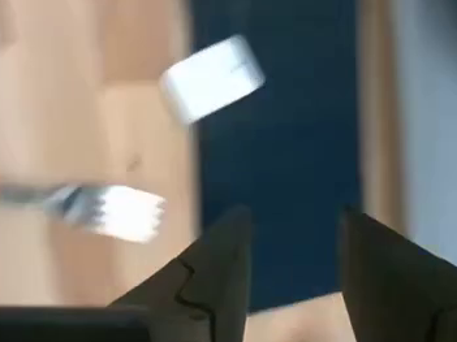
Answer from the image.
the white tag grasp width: 38 millimeters.
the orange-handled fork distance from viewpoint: 248 millimeters.
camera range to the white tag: 254 millimeters.
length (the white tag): 61 millimeters.
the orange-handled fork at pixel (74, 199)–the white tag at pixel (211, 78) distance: 107 millimeters.
